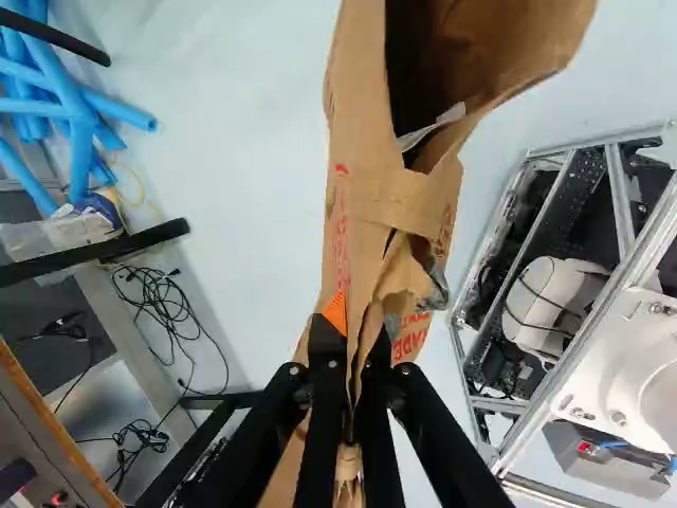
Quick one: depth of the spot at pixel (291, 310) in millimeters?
1062
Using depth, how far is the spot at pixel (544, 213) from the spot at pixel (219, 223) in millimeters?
1040
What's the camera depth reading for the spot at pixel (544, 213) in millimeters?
470
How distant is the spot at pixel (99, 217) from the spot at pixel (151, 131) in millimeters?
423
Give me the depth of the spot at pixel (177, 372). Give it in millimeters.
1376
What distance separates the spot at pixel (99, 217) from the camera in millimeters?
1024
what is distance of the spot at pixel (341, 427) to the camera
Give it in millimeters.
103
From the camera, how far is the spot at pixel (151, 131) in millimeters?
951
